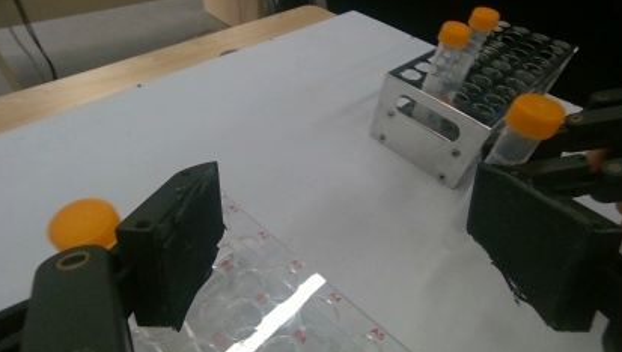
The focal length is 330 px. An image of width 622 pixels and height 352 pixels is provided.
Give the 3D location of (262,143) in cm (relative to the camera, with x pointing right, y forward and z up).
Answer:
(-4.8, 32.4, 3.2)

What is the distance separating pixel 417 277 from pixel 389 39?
0.403 metres

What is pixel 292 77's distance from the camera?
16.28 inches

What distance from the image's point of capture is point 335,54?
466 mm

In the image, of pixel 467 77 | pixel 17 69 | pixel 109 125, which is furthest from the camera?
pixel 17 69

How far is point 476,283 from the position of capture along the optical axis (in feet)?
0.789

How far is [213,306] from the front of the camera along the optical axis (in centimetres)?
14.7

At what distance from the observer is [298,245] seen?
0.250 m

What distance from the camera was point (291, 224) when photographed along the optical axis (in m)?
0.262

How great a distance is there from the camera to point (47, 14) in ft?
3.792

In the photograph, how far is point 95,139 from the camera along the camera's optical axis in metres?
0.307

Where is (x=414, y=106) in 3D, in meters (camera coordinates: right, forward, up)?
(0.095, 0.298, 0.064)

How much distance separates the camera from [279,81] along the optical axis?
1.324ft

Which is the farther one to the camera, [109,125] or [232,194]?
[109,125]

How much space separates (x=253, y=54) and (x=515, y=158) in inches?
14.58

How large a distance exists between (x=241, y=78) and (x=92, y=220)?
0.320 meters

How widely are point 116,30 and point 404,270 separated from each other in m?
2.226

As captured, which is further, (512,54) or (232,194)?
(512,54)

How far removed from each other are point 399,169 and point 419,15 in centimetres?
96.9

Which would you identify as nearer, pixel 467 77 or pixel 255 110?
pixel 467 77

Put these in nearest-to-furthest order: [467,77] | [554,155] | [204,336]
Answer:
[204,336]
[554,155]
[467,77]

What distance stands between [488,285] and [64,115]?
1.356 feet

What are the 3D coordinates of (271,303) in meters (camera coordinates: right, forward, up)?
(-0.018, 0.150, -0.058)
